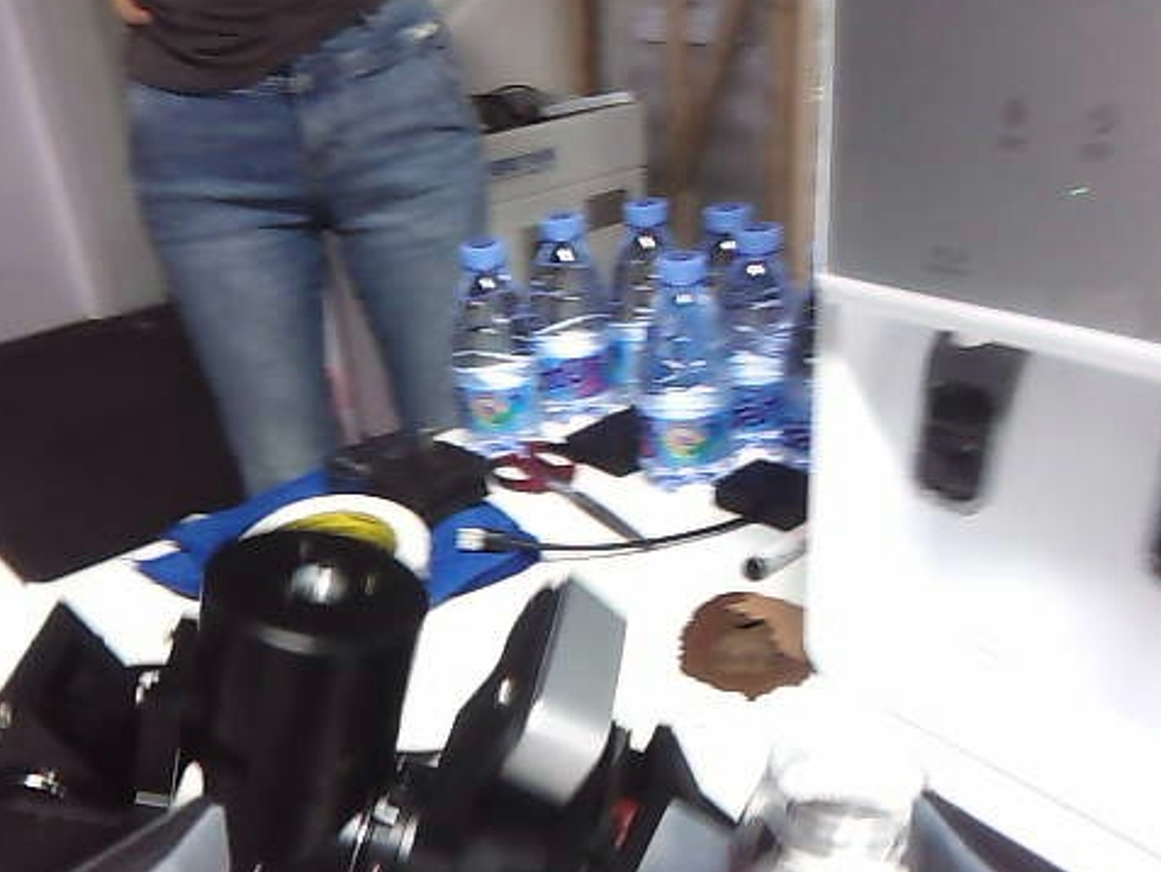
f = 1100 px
To slide the bottle located at x=685, y=388 until it touches the tape roll, which way, right or left, must the bottle located at x=685, y=388 be pushed as seen in the image? Format: JSON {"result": "left"}
Which half of the photo would you search to find the tape roll, left or right? Format: JSON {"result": "left"}
